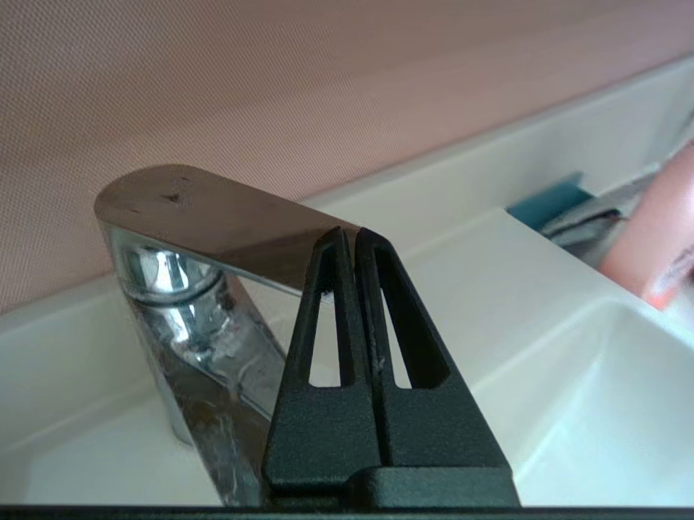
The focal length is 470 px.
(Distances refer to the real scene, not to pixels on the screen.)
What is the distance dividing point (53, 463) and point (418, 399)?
26.8 cm

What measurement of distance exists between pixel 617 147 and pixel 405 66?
1.018 feet

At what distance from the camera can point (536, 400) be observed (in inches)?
13.46

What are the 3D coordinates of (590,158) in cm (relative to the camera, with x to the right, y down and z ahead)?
(23.7, -10.0, 47.6)

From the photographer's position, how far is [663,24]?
45.1 cm

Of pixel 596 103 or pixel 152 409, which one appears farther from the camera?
pixel 596 103

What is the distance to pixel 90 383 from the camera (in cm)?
26.5

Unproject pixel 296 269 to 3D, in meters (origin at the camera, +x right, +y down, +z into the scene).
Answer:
(-0.014, 0.003, 0.129)

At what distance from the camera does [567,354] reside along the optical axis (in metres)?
0.344

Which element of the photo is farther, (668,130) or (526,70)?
(668,130)

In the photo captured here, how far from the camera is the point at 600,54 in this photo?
0.417m

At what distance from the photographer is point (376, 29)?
26.7 cm

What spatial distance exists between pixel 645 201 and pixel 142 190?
0.339 m

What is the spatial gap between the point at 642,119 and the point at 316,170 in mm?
380

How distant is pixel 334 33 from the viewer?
0.252 metres

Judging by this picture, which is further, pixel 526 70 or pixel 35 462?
pixel 526 70

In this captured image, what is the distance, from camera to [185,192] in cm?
15.6

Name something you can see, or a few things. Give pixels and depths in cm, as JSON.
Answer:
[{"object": "tap lever", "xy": [222, 217], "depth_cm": 14.7}]
